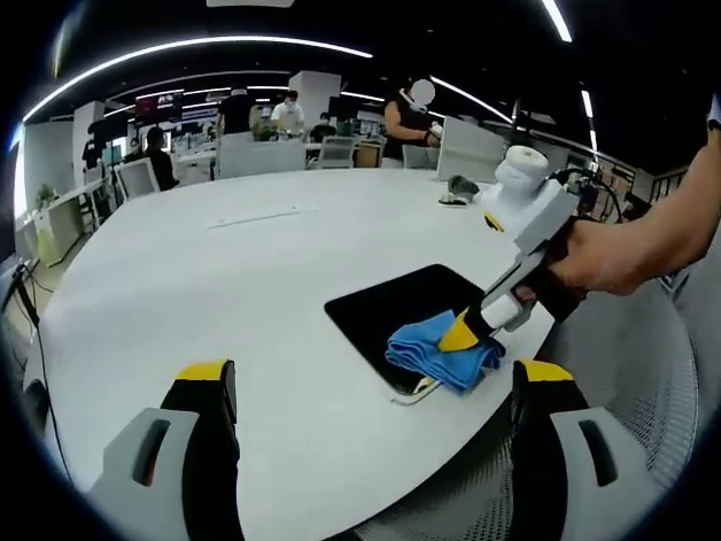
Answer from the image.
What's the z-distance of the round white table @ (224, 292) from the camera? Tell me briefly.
13 inches.

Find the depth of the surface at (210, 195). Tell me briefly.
Depth: 31 inches.

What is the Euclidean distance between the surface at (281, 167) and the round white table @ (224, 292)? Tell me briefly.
They're about 43 inches apart.

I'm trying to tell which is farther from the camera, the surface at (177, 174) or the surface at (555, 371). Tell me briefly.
Farther: the surface at (177, 174)

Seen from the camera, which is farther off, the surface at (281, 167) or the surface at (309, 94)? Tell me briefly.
The surface at (309, 94).

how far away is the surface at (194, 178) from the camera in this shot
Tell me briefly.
The depth is 84 inches.

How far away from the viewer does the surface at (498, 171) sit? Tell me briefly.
Close to 6 inches.

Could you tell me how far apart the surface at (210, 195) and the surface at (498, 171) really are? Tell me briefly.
Roughly 38 inches in a straight line.

